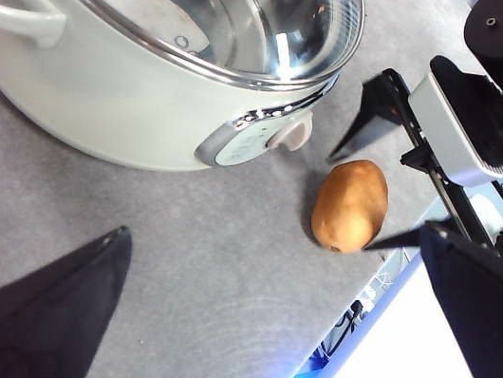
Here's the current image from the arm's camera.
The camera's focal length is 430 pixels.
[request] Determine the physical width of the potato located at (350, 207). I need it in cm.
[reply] 6.0 cm
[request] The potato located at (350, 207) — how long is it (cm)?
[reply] 8.5 cm
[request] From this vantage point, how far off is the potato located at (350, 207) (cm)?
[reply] 36.6 cm
